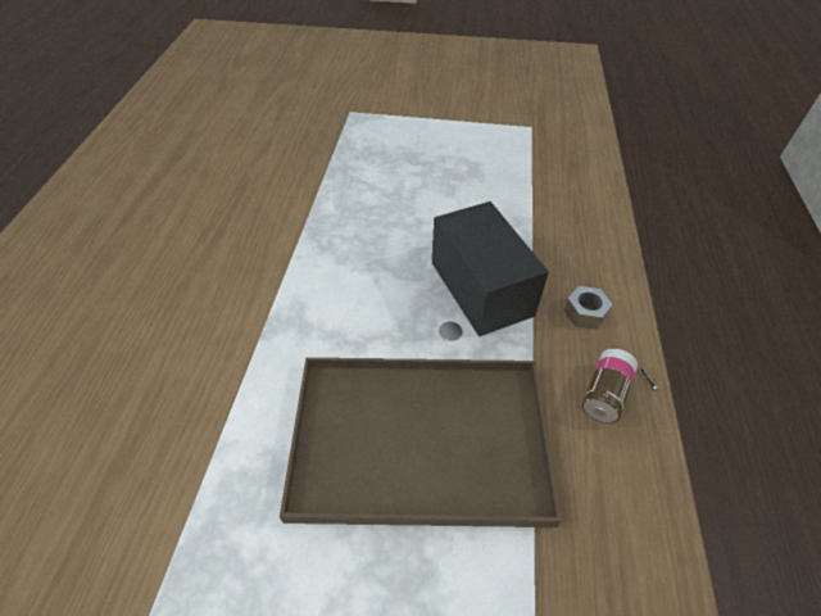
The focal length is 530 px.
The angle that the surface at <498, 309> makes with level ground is 90°.
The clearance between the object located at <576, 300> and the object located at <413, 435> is 75 mm.
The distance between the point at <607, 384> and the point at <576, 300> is 107 mm.
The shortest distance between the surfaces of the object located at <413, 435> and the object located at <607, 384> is 36 mm.
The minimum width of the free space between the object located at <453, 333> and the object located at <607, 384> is 130 mm.
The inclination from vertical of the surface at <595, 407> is 1°.
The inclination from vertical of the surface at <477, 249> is 90°.
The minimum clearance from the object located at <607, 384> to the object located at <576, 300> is 42 mm.
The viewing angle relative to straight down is 39°.
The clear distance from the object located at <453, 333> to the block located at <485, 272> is 11 mm.
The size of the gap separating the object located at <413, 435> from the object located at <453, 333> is 32 mm.
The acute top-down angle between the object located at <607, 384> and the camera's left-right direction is 61°.
